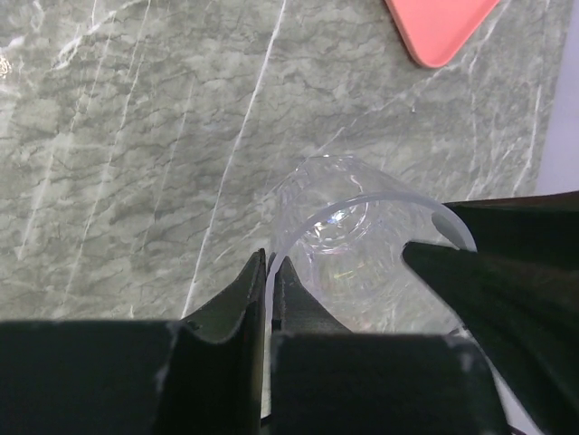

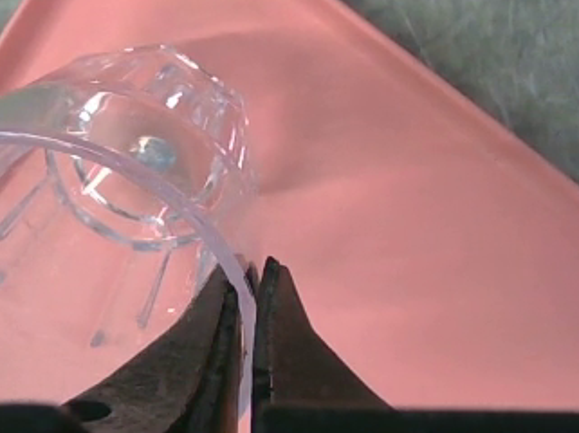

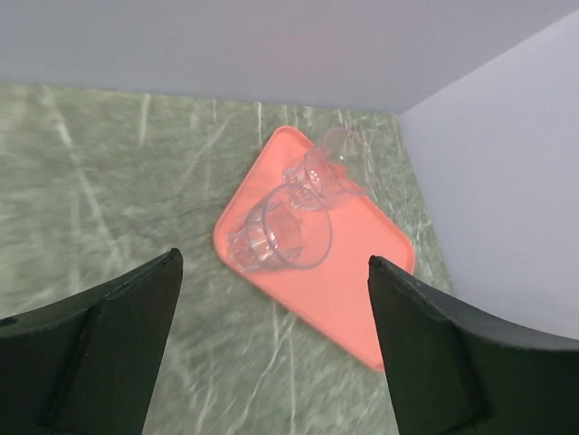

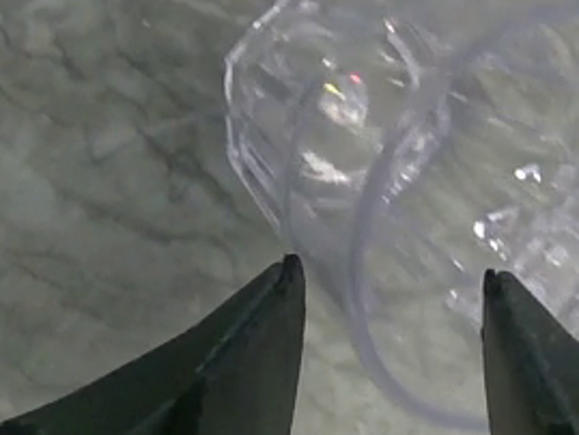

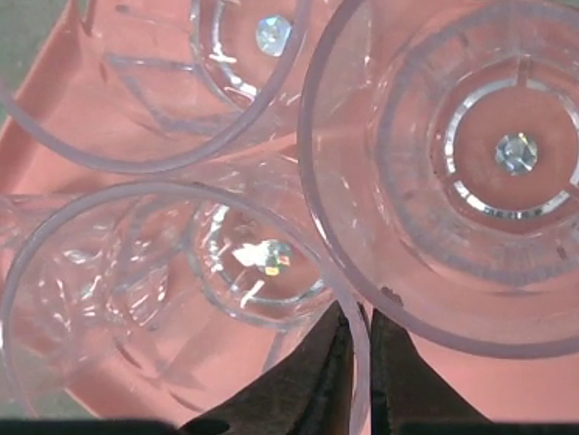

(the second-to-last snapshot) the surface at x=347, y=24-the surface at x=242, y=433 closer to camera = the surface at x=242, y=433
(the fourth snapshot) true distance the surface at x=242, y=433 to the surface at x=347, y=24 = 13.3cm
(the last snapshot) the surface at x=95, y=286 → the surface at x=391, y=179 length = 12.6cm
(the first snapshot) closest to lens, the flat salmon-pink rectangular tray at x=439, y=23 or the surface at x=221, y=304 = the surface at x=221, y=304
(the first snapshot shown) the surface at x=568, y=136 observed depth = 46.4cm
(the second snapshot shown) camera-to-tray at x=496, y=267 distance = 22.7cm
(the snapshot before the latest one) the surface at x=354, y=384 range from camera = 26.2cm
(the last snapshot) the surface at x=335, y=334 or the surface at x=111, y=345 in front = the surface at x=335, y=334
